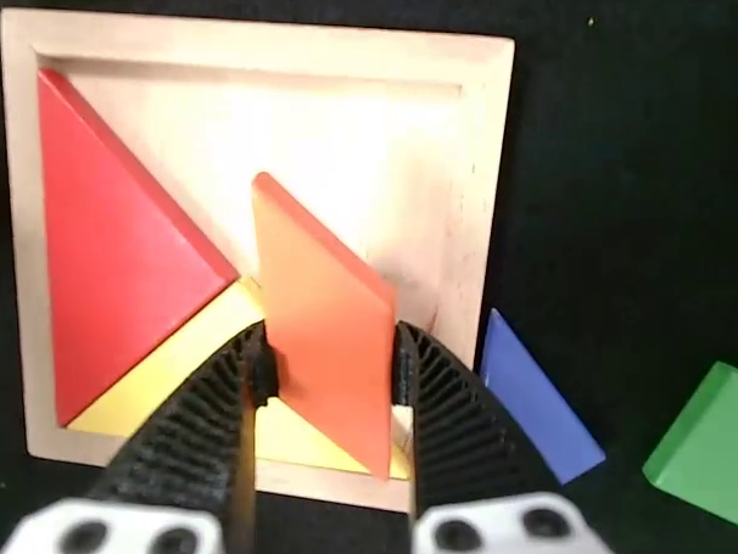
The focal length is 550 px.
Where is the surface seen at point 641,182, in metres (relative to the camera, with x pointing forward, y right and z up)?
(0.135, 0.066, 0.023)

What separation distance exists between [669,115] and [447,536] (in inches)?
4.30

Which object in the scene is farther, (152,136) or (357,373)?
(152,136)

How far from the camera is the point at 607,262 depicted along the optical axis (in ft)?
0.46

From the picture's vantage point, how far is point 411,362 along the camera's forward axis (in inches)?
4.66

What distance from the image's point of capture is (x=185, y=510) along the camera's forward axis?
0.08m

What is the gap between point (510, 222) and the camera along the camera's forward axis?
0.462 feet

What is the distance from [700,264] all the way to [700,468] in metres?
0.05

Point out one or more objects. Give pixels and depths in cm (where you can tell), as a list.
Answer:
- large yellow triangle (161,392)
- blue-violet triangle (532,397): 14.6 cm
- green block (709,454): 14.1 cm
- large red triangle (112,264): 14.6 cm

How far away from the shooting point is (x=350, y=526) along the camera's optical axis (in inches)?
6.52

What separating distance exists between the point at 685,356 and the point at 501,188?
0.06m

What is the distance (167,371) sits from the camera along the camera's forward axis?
0.15 meters

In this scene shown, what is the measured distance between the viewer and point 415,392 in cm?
11.1

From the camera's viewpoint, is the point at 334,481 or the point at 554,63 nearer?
the point at 554,63

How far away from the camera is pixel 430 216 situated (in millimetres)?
141

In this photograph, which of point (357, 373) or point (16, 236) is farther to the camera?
point (16, 236)

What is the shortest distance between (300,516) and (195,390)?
80 millimetres

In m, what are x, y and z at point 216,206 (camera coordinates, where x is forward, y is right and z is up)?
(0.147, -0.041, 0.019)
